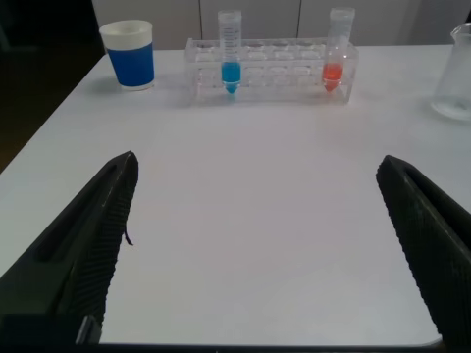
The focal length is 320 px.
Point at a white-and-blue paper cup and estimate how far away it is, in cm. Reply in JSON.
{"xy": [128, 34], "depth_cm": 45.0}
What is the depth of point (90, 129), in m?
0.426
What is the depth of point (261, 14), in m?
1.277
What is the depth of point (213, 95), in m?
0.475
